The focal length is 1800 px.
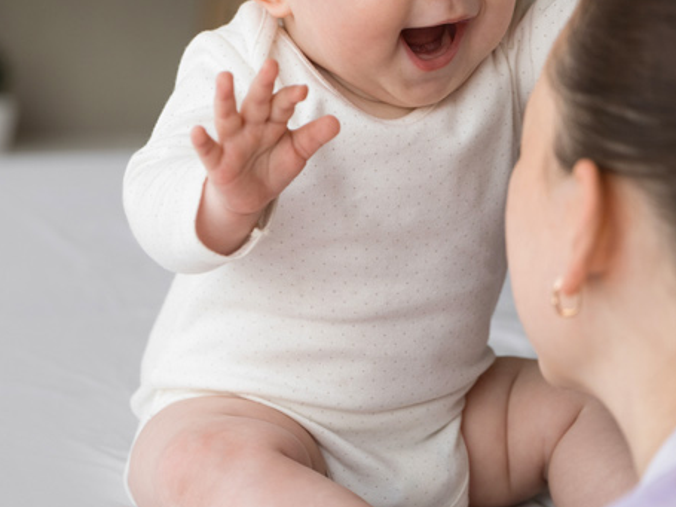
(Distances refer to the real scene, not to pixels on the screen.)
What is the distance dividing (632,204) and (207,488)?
1.02 feet

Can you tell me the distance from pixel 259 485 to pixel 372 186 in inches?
6.9

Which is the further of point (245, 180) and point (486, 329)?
point (486, 329)

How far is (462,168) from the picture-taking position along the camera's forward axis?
98cm

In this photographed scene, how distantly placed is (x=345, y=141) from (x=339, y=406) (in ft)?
0.48

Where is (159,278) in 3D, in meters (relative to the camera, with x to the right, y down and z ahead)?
(-0.15, 0.02, 1.55)

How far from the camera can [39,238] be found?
1.66 metres

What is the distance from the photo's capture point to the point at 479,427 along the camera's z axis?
3.37ft

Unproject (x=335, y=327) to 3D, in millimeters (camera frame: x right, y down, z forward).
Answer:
(-1, 40, 981)

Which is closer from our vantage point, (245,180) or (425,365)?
(245,180)

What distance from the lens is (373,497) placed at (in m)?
0.99

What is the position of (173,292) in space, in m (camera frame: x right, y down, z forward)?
(-0.09, 0.02, 1.05)

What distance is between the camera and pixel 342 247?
972 millimetres

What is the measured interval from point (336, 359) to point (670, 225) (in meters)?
0.35

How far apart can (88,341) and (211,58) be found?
0.43 meters

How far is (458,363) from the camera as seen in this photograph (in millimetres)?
1015

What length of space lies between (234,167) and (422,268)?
7.3 inches

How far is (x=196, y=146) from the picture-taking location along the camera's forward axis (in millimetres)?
815

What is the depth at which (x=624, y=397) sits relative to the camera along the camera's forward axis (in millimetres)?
746

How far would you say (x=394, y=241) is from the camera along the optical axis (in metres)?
0.98
